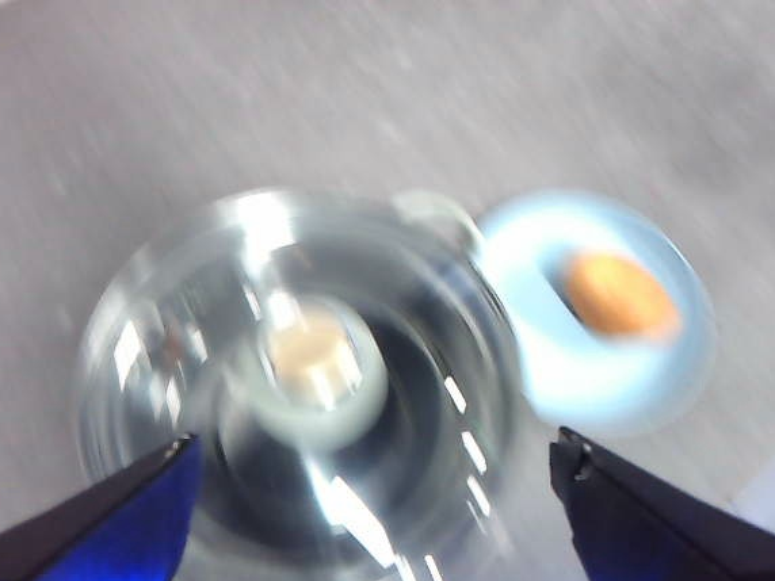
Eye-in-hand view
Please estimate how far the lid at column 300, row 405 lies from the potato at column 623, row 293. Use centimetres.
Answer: Approximately 28.5 cm.
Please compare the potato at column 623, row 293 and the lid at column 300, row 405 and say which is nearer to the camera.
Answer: The lid.
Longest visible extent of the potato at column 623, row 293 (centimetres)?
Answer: Approximately 8.9 cm.
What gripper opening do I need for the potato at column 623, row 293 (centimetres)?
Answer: Approximately 6.3 cm.
